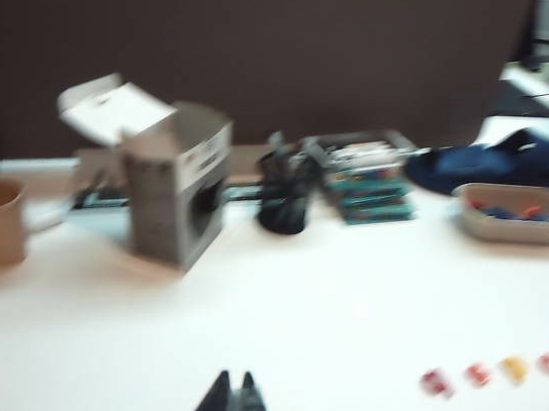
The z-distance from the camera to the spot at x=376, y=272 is 25.1in.
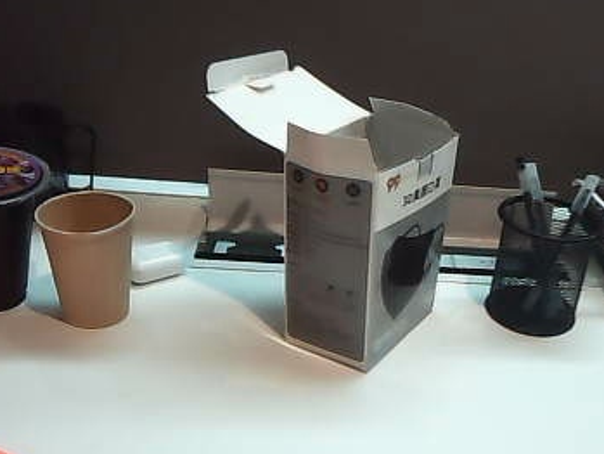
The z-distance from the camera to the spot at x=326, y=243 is 23.1in.
